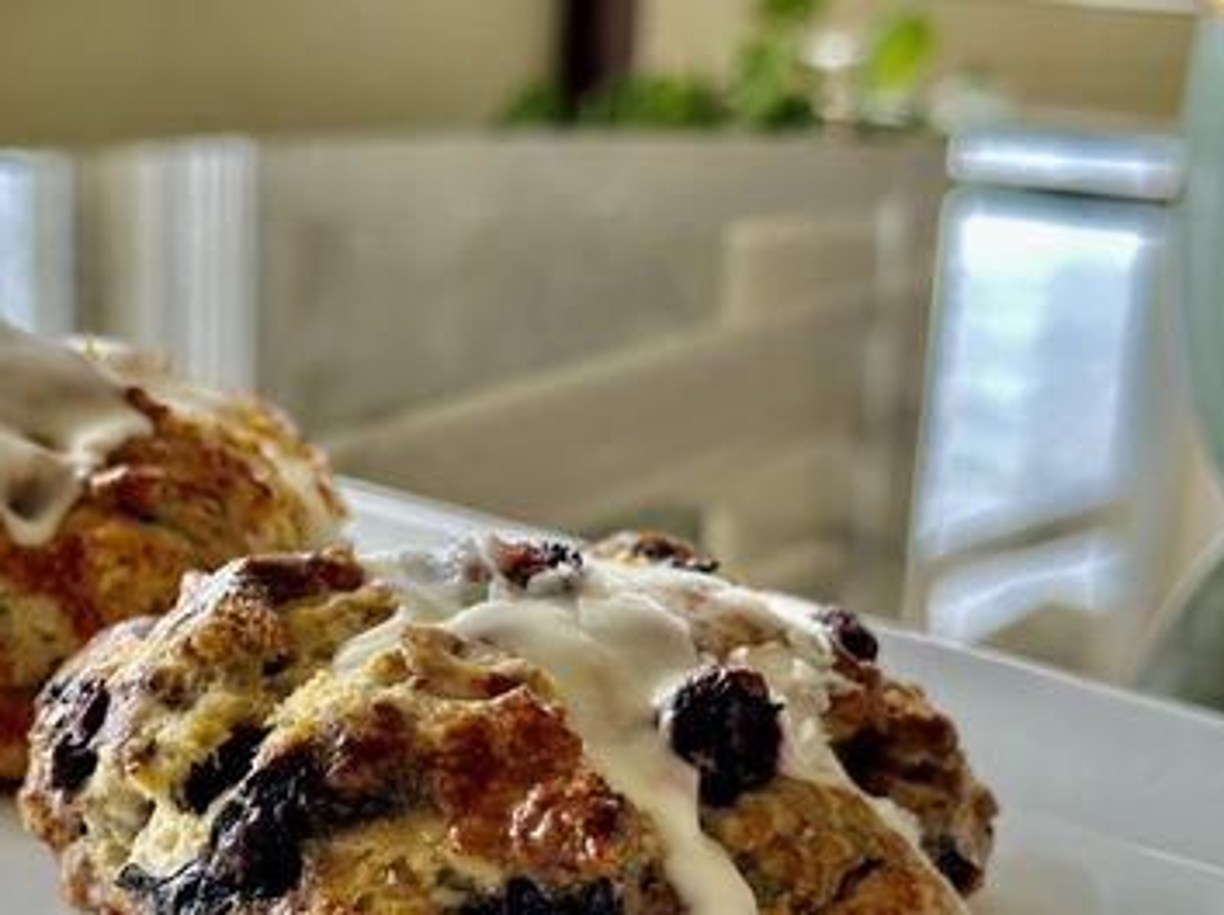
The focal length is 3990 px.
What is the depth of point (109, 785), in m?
0.426
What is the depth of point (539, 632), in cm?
42.0
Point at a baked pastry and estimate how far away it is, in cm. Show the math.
Location: (514, 812)
Endpoints: (29, 778), (986, 847)
Size in the image = √((986 − 29)² + (847 − 778)²) = 959 px
Actual size ≈ 9.9 cm
Distance from the camera = focal length × actual size ÷ size in the image = 3990 × 9.9 ÷ 959 = 41.2 cm
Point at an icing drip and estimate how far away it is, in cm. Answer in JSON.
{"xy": [622, 729], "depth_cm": 41.3}
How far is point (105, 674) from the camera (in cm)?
44.0
